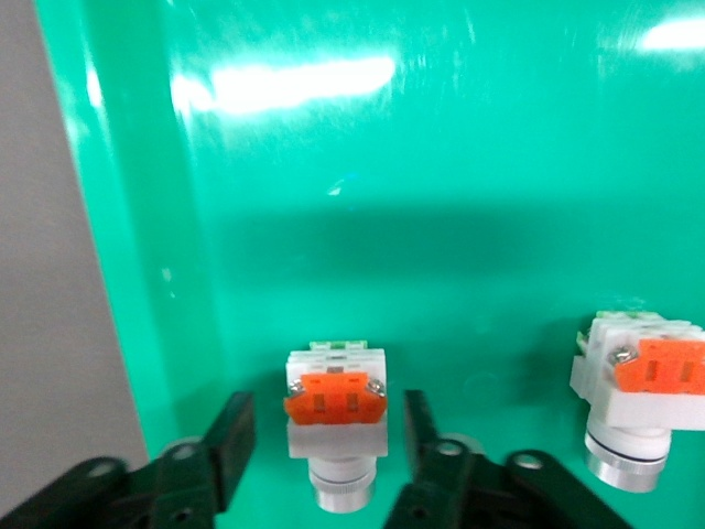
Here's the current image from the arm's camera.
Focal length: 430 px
1. Give the horizontal offset in the image from the fingertips to the pale button near (334, 424).
Relative to the jaws, the side-to-side position of the pale button near (334, 424) is 0.3cm to the right.
2. Compute the up-down displacement of the pale button near (334, 424) from the gripper's pointing axis in the gripper's own frame.
On the wrist cam picture, the pale button near (334, 424) is away from where the fingers aim, vertically, by 0.8cm up.
3. What depth would a depth sensor at the camera report for the pale button near (334, 424)?
The picture puts the pale button near (334, 424) at a depth of 15.2cm.
